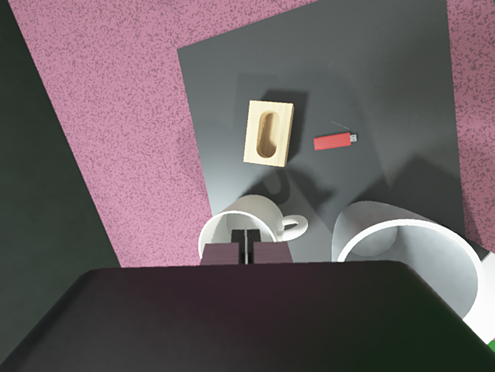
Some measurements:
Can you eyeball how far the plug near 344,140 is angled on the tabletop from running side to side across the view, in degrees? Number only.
9
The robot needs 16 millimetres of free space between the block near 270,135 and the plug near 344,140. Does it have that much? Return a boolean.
True
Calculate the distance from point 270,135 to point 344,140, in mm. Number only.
87
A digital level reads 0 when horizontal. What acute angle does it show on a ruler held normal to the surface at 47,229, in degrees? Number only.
0
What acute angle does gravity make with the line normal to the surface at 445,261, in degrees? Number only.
85
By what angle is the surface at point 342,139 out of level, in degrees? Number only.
2
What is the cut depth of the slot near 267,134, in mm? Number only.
29
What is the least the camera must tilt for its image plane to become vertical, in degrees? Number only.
73
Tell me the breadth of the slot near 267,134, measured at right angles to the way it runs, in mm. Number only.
24
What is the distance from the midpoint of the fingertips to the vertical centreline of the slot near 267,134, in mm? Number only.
66
